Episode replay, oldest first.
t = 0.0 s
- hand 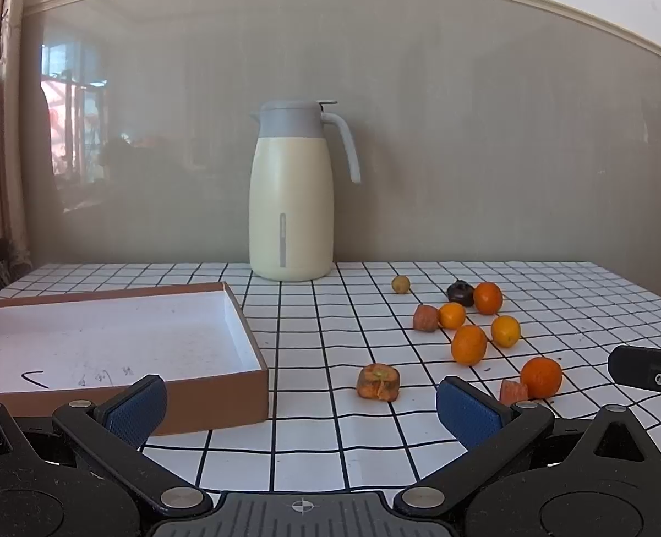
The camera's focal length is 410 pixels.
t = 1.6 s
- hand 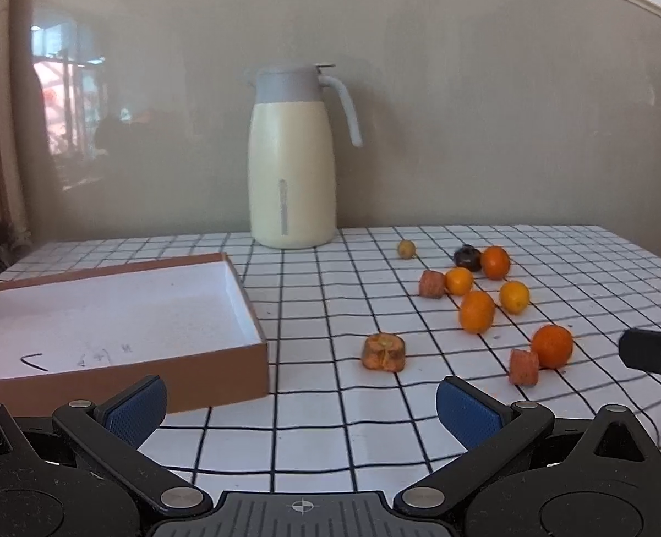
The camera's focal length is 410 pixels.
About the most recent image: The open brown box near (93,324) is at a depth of 38.4 cm.
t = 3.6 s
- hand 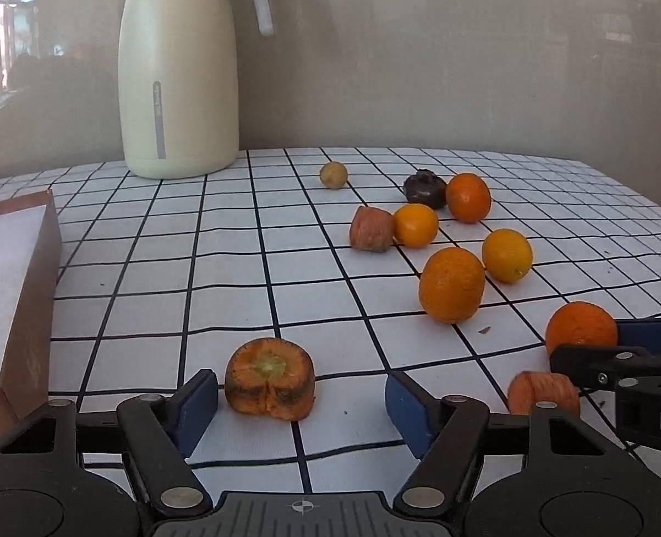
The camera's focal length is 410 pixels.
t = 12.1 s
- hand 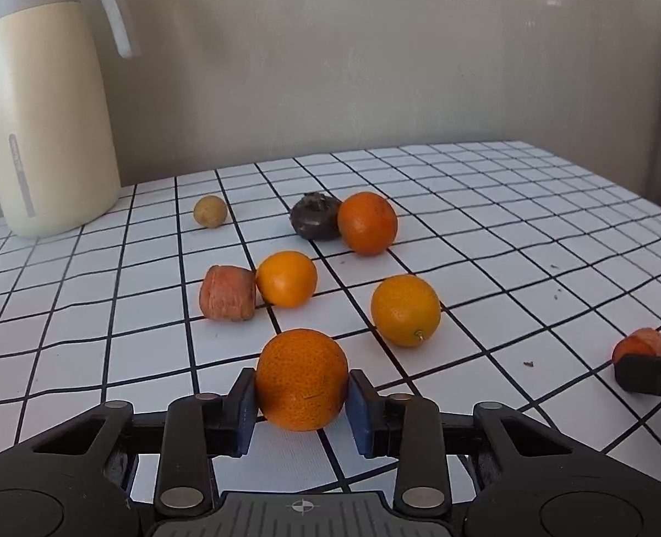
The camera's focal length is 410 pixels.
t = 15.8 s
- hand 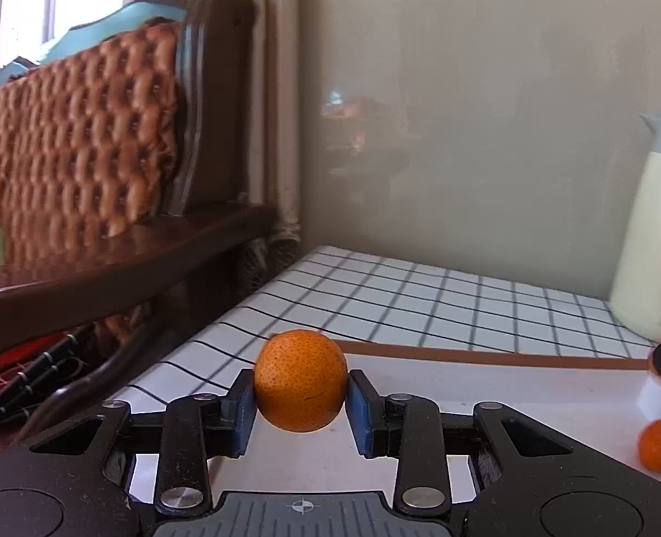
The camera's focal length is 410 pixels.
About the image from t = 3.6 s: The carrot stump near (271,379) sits 15.1 cm from the camera.
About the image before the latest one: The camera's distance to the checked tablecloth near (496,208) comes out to 36.6 cm.
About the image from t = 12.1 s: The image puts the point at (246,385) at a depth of 12.8 cm.
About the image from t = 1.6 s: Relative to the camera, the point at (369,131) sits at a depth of 70.8 cm.
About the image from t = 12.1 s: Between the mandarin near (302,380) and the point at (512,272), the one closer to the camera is the mandarin near (302,380).
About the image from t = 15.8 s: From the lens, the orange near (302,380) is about 13.3 cm away.
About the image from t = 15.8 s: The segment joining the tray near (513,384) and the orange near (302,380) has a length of 22.2 cm.
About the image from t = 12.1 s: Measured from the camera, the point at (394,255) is 29.1 cm away.
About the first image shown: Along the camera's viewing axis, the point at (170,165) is 70.8 cm out.
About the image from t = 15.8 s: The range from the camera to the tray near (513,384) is 28.7 cm.
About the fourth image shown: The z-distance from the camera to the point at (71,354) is 19.7 cm.
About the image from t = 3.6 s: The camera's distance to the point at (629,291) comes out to 26.2 cm.
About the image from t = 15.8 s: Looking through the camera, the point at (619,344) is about 38.8 cm away.
